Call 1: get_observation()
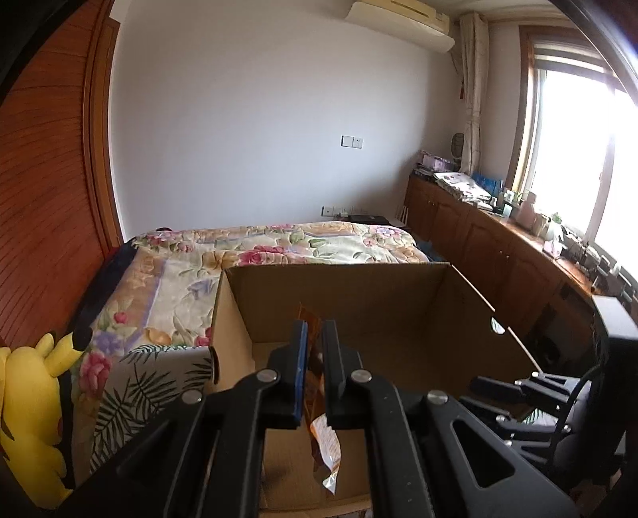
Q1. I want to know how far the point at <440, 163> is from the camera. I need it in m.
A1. 1.69

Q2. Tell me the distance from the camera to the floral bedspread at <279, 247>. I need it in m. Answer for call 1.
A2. 1.06

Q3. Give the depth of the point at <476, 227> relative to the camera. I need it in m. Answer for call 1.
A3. 1.34

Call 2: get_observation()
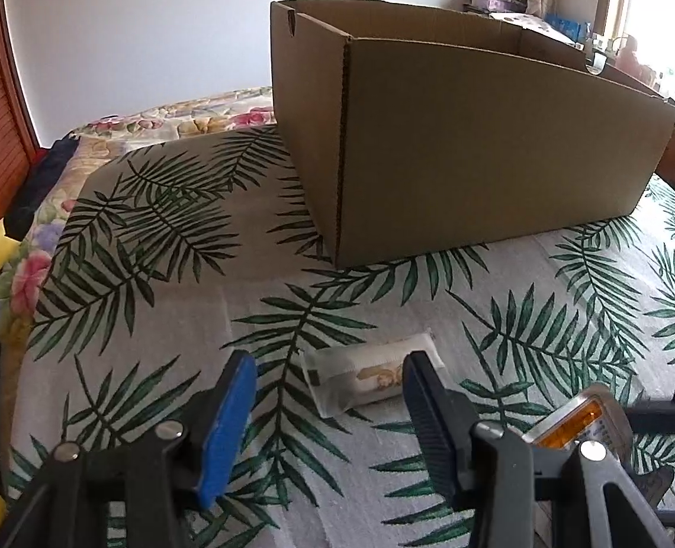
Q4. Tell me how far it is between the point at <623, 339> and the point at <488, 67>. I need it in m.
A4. 0.18

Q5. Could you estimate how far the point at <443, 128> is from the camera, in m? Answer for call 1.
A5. 1.79

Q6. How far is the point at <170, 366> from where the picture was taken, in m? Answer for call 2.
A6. 0.15

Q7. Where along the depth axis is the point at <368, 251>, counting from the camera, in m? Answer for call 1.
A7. 1.14

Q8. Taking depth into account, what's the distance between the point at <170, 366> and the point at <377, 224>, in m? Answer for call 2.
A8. 0.12

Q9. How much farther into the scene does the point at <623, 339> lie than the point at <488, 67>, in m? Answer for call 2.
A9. 0.04

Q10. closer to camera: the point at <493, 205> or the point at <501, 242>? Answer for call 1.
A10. point at <501, 242>

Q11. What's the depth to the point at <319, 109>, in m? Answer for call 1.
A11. 1.56

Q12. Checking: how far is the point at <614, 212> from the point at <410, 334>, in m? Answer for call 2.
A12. 0.24

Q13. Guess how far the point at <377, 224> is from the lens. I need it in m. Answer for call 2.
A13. 0.18

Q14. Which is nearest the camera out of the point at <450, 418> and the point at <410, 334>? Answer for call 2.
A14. point at <450, 418>

